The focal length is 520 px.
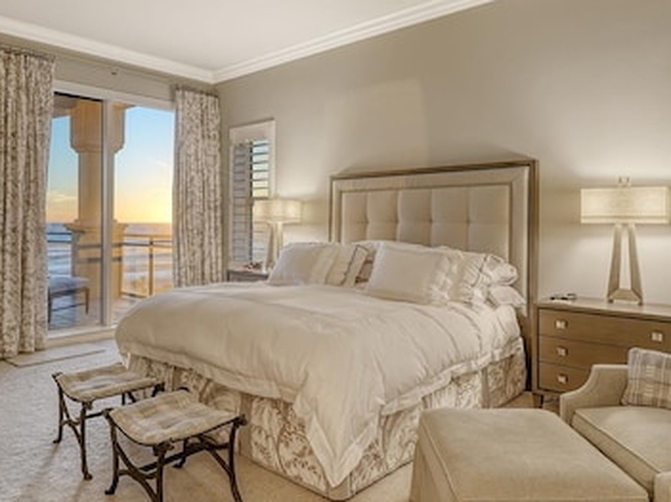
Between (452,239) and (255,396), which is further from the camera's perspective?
(452,239)

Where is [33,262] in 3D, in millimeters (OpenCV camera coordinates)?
(-2812, 103, 4802)

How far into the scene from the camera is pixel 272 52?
18.2ft

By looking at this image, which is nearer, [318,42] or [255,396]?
[255,396]

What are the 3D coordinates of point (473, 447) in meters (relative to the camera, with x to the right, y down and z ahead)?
(0.47, 0.68, 1.84)

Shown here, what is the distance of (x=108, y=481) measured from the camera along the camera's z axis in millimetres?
2557

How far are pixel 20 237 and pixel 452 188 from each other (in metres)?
3.87

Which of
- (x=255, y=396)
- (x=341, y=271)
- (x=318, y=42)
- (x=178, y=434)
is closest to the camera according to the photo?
(x=178, y=434)

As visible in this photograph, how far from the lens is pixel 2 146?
463 centimetres

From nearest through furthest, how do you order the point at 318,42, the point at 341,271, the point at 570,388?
the point at 570,388
the point at 341,271
the point at 318,42

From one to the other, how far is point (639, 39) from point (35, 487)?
4.33 metres

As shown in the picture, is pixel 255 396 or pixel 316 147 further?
pixel 316 147

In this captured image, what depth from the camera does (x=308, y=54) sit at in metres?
5.35

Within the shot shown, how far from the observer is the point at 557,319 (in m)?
3.32

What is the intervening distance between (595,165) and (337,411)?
8.45ft

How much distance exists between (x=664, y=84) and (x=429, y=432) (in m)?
2.76

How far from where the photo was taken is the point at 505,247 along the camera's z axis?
3.94 meters

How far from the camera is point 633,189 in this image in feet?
10.5

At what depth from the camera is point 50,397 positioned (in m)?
3.72

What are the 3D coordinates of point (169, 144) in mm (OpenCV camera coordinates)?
(-1984, -1277, 6130)

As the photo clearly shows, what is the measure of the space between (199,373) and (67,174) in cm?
353

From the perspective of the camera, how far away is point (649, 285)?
136 inches

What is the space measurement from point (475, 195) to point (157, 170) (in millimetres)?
3877
